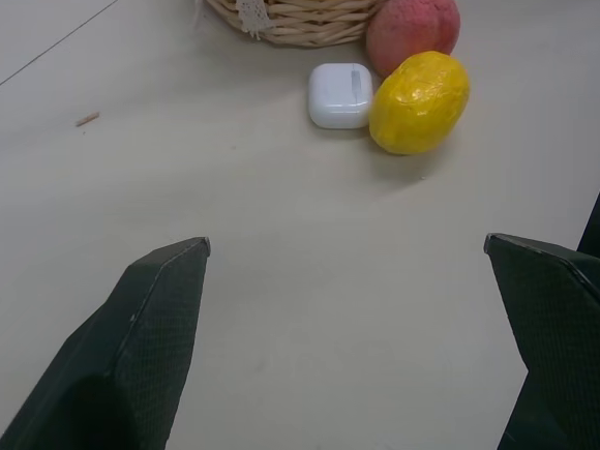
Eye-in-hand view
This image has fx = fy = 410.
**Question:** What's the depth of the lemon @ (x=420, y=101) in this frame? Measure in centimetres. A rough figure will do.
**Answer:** 23

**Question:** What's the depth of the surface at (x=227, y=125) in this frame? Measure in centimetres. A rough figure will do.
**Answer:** 29

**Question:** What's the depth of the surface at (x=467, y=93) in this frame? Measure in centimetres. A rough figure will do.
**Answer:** 24

